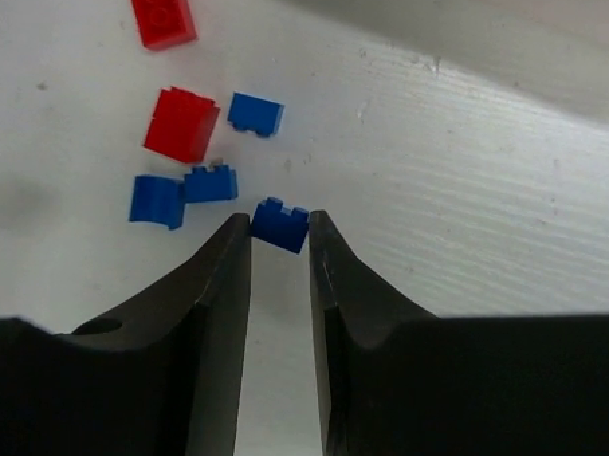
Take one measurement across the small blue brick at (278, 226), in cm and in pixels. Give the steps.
Real size ≈ 1.1 cm
Edge pixels: (272, 245), (286, 207)
Size in pixels = √((286 - 272)² + (245 - 207)²) = 40 px
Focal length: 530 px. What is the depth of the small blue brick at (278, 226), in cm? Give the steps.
Depth = focal length · real size / size in pixels = 530 · 1.1 / 40 = 14.6 cm
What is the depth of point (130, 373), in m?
0.050
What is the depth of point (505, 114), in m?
0.164
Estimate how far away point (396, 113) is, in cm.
16.9
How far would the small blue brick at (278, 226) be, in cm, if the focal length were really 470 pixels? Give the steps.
Depth = focal length · real size / size in pixels = 470 · 1.1 / 40 = 12.9 cm
